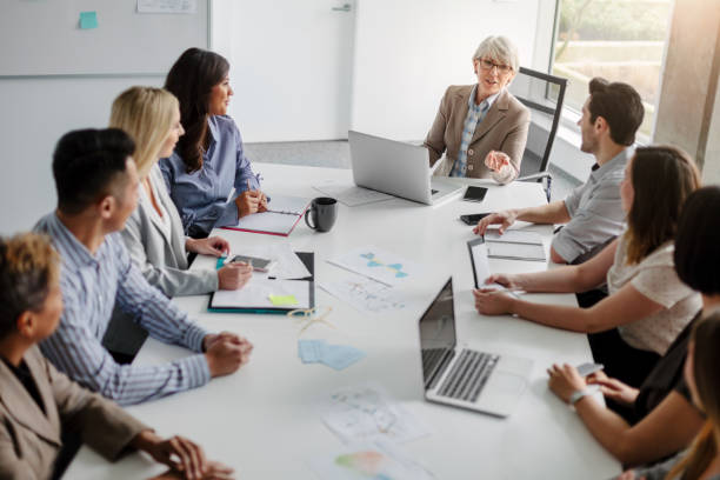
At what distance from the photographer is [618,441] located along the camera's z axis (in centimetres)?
142

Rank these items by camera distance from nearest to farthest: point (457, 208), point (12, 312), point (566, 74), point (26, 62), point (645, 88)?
1. point (12, 312)
2. point (457, 208)
3. point (26, 62)
4. point (645, 88)
5. point (566, 74)

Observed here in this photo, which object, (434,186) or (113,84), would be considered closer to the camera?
(434,186)

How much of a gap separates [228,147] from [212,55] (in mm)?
379

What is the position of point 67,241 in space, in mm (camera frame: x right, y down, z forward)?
(-645, 4, 1588)

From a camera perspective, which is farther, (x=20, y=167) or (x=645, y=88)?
(x=645, y=88)

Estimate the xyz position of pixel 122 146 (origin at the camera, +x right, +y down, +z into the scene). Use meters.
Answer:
(-0.55, -0.22, 1.68)

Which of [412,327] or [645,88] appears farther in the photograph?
[645,88]

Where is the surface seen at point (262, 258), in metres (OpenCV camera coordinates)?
(-0.30, 0.06, 2.22)

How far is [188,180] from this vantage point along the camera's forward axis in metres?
2.65

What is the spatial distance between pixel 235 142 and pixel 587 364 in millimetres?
1717

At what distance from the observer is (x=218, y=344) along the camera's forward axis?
1640 millimetres

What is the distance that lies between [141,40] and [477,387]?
315cm

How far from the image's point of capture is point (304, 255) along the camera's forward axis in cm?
227

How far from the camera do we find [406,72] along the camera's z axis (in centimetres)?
601

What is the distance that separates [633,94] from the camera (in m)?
2.43

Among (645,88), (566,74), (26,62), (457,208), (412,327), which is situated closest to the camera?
(412,327)

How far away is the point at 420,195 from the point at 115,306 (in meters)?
1.24

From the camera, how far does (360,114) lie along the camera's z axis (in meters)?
5.99

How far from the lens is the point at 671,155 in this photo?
6.00 feet

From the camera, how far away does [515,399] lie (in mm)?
1572

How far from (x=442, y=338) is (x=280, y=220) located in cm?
103

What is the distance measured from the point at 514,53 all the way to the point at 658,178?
5.28ft
